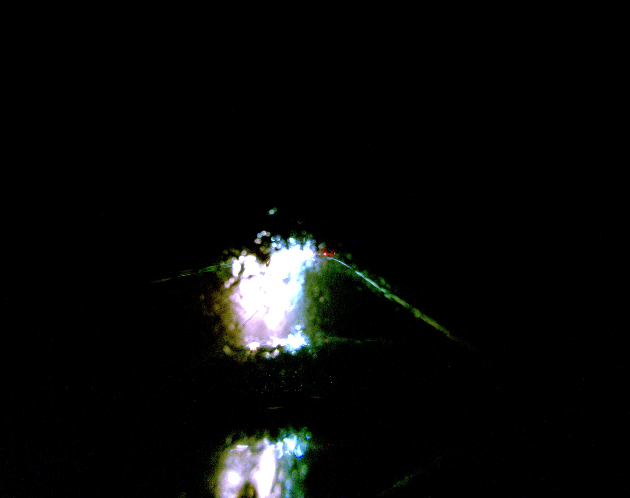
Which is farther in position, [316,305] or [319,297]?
[319,297]

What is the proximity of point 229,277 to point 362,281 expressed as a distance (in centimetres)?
792

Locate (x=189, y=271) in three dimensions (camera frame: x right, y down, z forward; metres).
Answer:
(-5.76, 1.04, 10.44)

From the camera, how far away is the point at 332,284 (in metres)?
10.1

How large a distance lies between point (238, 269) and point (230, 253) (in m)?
4.04

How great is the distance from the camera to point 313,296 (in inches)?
310

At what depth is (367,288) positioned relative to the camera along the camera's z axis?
934 cm

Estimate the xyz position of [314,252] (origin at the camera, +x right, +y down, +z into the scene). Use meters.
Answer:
(-0.54, 0.47, 25.17)

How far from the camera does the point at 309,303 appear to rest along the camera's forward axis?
6.80m

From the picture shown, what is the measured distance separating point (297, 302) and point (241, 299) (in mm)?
1981

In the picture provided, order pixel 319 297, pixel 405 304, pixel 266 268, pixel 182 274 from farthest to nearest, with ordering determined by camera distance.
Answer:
pixel 266 268 → pixel 182 274 → pixel 319 297 → pixel 405 304

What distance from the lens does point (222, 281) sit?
39.4 ft

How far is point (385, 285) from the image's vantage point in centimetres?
867

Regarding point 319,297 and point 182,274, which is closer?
point 319,297

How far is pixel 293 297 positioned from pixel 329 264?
17.6m

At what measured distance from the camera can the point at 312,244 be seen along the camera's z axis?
2518cm

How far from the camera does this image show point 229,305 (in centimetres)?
683

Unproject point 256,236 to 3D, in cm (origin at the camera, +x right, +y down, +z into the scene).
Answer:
(-1130, -187, 4221)

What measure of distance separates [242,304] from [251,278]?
24.5 ft

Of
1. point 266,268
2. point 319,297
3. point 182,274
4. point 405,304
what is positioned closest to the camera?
point 405,304

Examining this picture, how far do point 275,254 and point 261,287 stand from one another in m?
2.09

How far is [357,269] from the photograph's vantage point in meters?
15.5
